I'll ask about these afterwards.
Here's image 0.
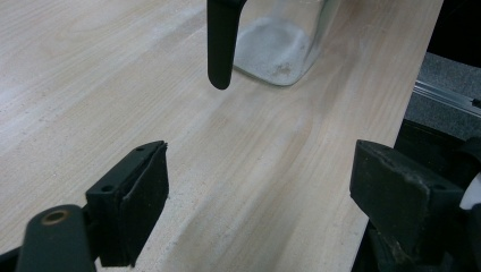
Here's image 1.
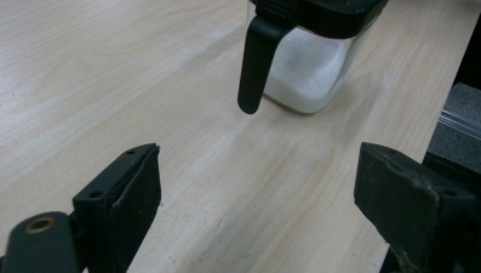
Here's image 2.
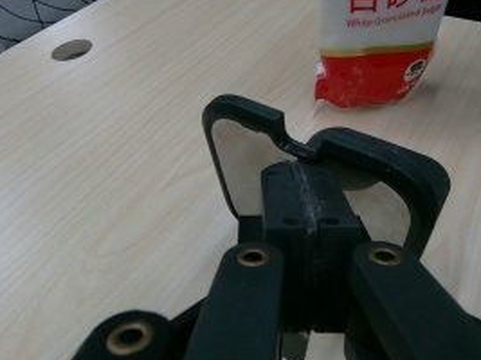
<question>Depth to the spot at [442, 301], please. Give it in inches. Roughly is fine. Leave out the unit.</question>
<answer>2</answer>
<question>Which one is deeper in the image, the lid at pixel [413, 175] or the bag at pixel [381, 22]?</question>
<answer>bag</answer>
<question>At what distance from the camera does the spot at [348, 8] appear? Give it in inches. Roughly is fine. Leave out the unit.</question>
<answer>10</answer>
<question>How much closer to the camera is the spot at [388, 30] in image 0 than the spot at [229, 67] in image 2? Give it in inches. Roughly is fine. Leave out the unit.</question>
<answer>7</answer>
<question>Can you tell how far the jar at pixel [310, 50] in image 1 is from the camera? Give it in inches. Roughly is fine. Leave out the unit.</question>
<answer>7</answer>
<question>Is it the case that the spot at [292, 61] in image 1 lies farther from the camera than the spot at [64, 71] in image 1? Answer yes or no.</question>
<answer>no</answer>
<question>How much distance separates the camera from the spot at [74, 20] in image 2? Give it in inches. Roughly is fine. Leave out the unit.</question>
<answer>21</answer>
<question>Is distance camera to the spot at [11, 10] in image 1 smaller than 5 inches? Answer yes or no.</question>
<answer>no</answer>
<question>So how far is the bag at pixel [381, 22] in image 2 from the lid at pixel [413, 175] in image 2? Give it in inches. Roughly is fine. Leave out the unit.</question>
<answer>8</answer>
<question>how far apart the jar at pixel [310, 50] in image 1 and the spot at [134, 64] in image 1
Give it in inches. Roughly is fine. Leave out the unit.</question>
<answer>6</answer>
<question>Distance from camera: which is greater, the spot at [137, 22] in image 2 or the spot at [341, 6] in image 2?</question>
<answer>spot at [137, 22] in image 2</answer>
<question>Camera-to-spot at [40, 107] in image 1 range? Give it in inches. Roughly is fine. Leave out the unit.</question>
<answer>7</answer>
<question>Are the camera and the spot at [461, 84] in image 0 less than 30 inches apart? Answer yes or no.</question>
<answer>no</answer>
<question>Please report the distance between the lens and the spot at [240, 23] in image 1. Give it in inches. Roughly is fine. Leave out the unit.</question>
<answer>11</answer>
